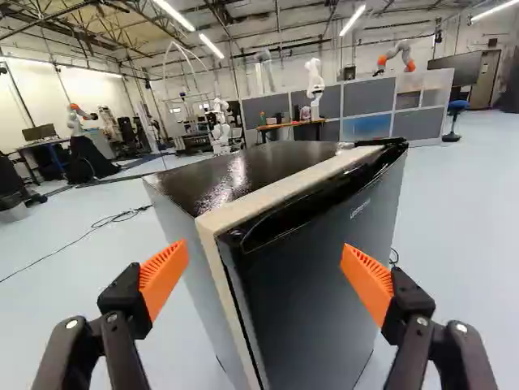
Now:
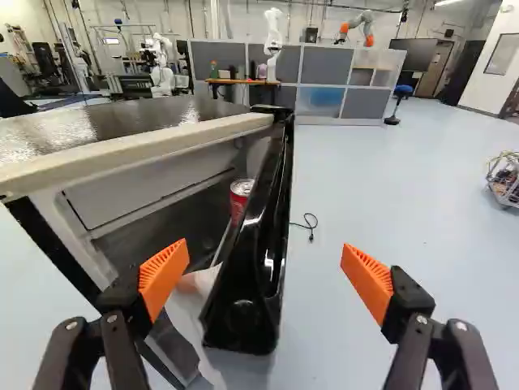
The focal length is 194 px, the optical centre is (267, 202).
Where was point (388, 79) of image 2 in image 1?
[438, 97]
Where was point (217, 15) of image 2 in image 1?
[261, 75]
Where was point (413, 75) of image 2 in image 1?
[462, 90]
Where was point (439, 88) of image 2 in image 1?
[494, 97]
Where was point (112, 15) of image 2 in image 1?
[176, 90]
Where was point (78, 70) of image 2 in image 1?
[150, 135]
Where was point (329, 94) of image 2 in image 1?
[375, 122]
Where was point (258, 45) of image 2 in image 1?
[300, 91]
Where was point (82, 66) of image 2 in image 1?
[153, 132]
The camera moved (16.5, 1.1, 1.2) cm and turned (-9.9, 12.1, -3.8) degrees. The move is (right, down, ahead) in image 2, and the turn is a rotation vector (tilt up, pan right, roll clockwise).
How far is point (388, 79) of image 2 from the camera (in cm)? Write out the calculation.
Match in image 1: (438, 97)
Lens distortion: small
Without the rotation = (438, 97) rotated by (9.9, -12.1, 3.8) degrees = (395, 80)
Shift in x = 395 - 388 = 7 px, too small to triangulate
Depth: about 325.6 cm
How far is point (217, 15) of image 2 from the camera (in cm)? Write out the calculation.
Match in image 1: (261, 75)
Lens distortion: small
Without the rotation = (261, 75) rotated by (9.9, -12.1, 3.8) degrees = (226, 14)
Shift in x = 226 - 217 = 9 px, too small to triangulate
Depth: about 304.3 cm
